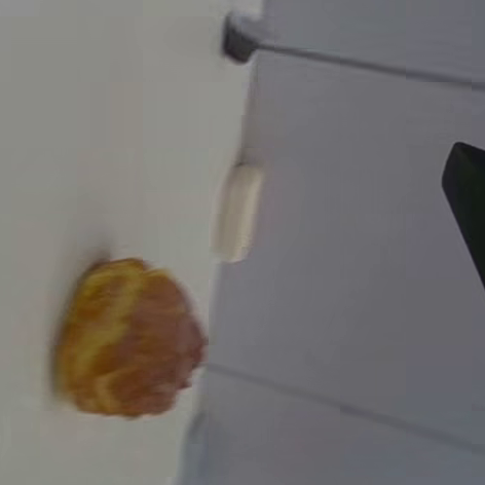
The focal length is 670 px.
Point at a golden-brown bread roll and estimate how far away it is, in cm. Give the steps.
Pixel: (129, 338)
Edges: (104, 415), (157, 268)
Size in the image = √((157 - 104)² + (415 - 268)²) = 156 px
Physical size ≈ 6.9 cm
Depth = focal length · physical size / size in the image = 670 · 6.9 / 156 = 29.6 cm
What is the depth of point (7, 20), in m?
0.181
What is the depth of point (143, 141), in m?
0.318
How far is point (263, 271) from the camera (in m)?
0.730
